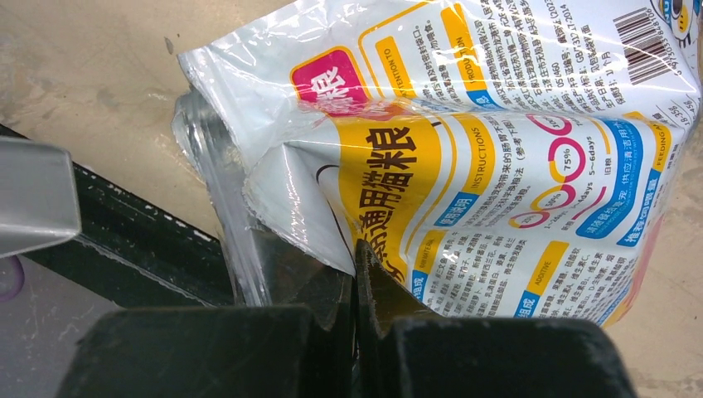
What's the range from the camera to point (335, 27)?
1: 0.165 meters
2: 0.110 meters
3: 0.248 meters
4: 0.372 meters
1: 0.165 meters
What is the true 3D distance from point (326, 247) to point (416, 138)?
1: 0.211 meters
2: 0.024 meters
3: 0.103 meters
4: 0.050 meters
4: 0.050 meters
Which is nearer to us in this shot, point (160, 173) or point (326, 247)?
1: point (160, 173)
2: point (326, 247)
2: point (326, 247)
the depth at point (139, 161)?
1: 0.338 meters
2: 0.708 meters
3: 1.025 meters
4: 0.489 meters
1: 0.338 meters
